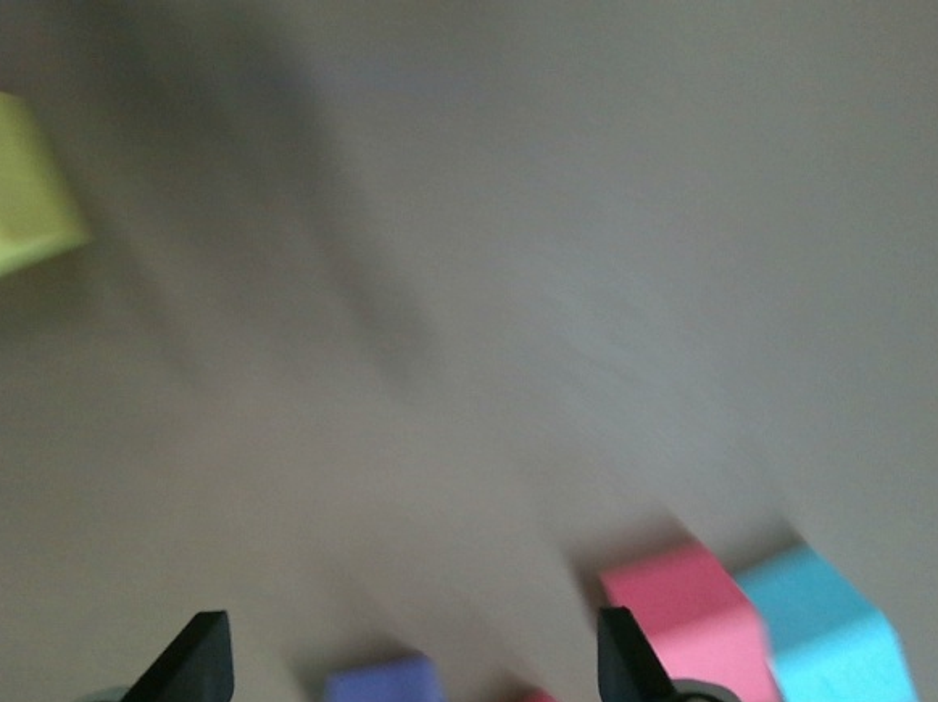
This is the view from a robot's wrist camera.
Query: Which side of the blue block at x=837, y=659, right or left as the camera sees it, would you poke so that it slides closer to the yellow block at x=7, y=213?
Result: right
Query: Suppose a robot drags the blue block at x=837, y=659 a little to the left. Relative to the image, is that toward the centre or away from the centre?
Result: toward the centre
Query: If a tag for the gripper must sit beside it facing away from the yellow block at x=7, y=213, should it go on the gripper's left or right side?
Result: right
